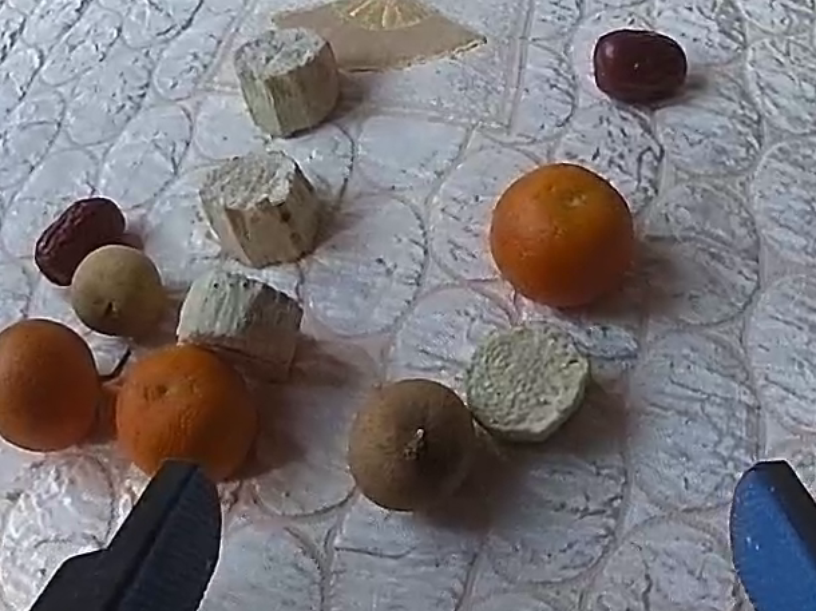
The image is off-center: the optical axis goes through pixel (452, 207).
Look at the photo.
What translation vector, in centimetres, points from the camera to the round pale slice? Axes: x right, y down, z forward.
(1.4, 2.7, 17.7)

